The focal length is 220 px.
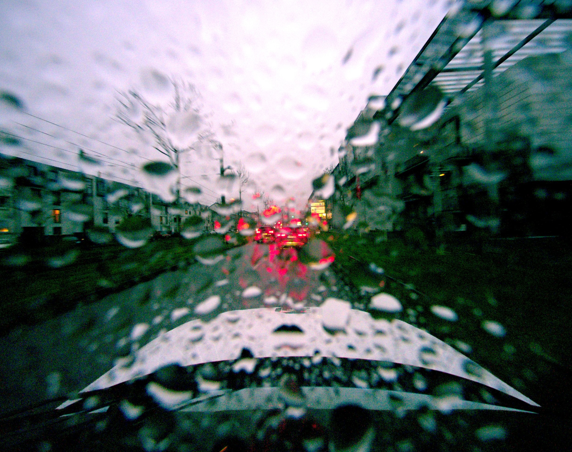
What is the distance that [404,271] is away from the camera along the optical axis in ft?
19.7

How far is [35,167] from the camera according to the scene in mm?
33062

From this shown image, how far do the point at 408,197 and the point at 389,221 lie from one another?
28.2 feet

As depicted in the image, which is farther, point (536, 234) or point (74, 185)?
point (74, 185)

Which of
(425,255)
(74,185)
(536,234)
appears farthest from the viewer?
(74,185)

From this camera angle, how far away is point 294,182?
3101 centimetres

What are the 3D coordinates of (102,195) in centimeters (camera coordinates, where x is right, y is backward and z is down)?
(-3575, -4263, -595)

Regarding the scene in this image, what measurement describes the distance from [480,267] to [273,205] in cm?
4535

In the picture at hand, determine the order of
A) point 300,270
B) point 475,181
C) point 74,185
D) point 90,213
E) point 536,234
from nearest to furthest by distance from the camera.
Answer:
point 300,270 < point 536,234 < point 475,181 < point 74,185 < point 90,213

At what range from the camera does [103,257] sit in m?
11.8

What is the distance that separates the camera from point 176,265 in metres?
8.36

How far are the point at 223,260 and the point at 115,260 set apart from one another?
5.00m

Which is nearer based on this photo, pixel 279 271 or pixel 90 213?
pixel 279 271

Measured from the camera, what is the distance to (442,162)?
8.40m

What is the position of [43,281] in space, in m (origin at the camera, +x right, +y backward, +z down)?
(-6.22, -5.64, 1.41)

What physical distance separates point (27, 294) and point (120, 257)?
706 centimetres

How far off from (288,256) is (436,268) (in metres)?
7.19

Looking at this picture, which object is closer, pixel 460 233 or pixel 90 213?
pixel 460 233

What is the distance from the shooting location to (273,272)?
11507 mm

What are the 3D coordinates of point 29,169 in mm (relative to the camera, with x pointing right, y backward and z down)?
(-37854, -32460, -8269)

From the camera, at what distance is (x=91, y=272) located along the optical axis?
6934 millimetres

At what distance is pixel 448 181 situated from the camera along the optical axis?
19964mm

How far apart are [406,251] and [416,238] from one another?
9.46 metres
